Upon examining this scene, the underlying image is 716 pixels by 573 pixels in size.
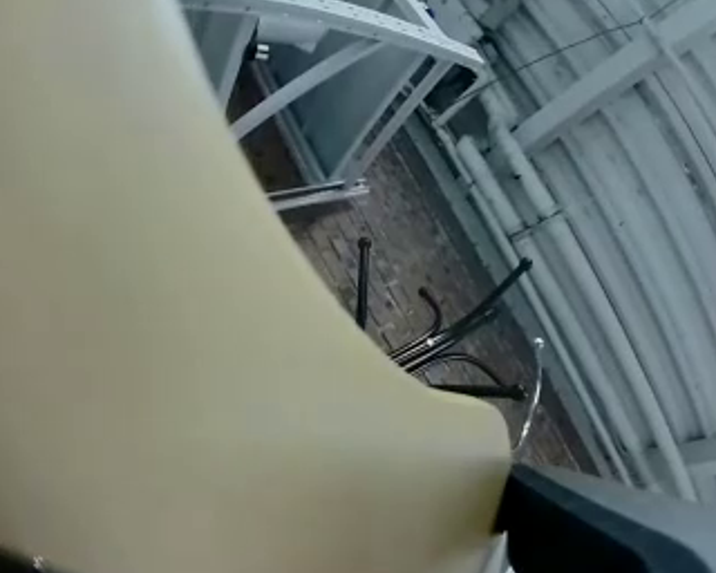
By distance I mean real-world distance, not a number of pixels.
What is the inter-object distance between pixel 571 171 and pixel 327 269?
1.254m

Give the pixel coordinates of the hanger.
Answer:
(83,236)

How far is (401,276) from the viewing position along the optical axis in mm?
1273

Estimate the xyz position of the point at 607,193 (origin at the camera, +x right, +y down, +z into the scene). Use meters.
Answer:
(1.142, -0.465, 1.270)

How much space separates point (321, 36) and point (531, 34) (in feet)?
4.132

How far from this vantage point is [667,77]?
0.896 meters

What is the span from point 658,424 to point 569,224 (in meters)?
1.077

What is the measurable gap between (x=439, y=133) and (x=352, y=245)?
72.5 centimetres

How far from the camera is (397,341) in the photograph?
1150 millimetres

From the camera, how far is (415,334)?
3.906ft

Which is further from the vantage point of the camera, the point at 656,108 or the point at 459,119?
the point at 459,119

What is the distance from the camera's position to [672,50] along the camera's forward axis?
0.770 m

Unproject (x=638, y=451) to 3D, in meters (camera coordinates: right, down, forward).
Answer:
(1.270, 0.802, 1.118)

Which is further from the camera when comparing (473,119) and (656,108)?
(473,119)

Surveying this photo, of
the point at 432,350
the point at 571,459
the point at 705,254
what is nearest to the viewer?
the point at 432,350

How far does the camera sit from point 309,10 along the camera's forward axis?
465 mm

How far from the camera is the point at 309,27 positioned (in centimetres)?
70.9

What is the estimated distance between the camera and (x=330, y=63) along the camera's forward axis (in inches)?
24.55
